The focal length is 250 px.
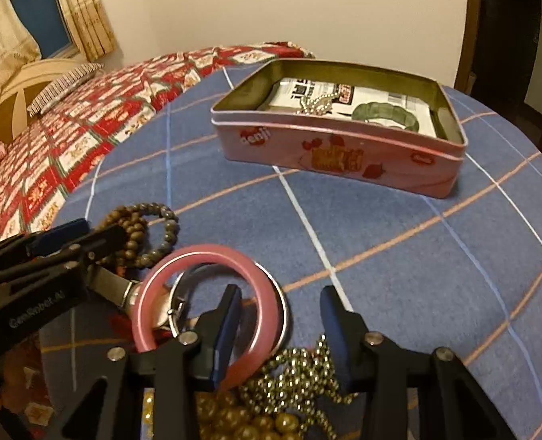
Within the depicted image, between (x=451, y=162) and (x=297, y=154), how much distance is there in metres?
0.111

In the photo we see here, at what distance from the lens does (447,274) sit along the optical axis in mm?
116

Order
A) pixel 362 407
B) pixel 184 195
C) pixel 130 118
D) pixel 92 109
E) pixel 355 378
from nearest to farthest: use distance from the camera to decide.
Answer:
pixel 355 378 < pixel 362 407 < pixel 184 195 < pixel 130 118 < pixel 92 109

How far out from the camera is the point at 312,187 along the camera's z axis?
174mm

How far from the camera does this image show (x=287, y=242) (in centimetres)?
14.8

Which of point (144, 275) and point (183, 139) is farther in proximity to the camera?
point (183, 139)

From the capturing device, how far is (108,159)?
235 millimetres

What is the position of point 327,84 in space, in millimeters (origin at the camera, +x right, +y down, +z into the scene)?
(67, -165, 258)

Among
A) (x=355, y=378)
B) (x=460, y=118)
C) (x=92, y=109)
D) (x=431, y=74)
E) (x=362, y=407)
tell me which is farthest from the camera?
(x=431, y=74)

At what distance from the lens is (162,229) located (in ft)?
0.559

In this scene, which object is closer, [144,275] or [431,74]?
[144,275]

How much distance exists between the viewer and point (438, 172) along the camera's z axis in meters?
0.135

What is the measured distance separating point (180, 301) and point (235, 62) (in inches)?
18.03

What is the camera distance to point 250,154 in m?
0.193

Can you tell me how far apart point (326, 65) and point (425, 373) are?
0.961 ft

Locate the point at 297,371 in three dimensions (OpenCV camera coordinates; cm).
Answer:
(1.1, 6.7, 9.3)

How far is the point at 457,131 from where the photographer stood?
134 millimetres

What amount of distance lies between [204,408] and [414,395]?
9.9 centimetres

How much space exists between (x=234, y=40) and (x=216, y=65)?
1338 millimetres

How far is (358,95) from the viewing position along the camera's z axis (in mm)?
246

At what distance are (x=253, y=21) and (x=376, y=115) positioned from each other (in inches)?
59.48

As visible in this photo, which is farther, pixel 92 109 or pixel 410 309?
pixel 92 109

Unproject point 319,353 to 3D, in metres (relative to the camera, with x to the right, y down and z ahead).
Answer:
(0.022, 0.061, 0.099)
